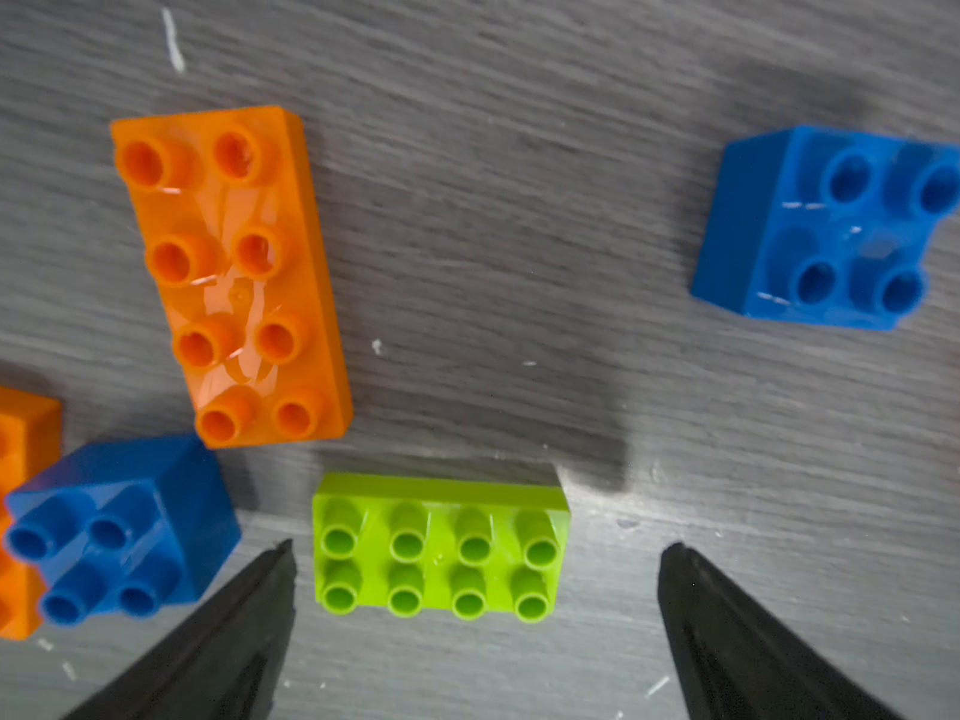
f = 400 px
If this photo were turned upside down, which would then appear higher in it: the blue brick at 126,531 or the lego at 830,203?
The blue brick
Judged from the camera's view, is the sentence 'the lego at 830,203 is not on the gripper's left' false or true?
True
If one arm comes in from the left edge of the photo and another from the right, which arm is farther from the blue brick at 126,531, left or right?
Right
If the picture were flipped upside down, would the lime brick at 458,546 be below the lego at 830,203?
No
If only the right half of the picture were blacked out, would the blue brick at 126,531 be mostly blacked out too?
No
